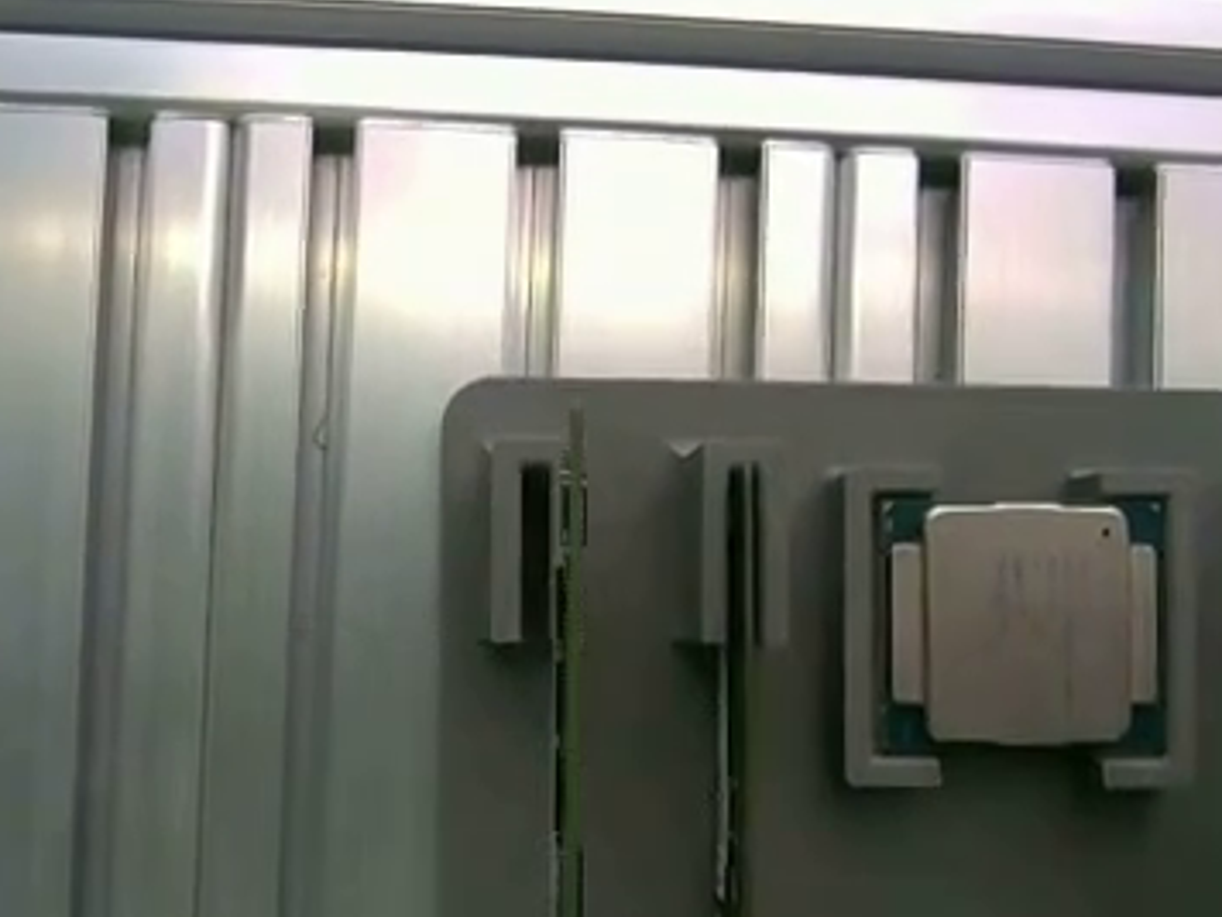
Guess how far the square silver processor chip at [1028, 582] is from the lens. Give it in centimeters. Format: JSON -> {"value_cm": 24.1}
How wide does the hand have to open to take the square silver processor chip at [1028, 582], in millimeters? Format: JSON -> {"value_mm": 38}
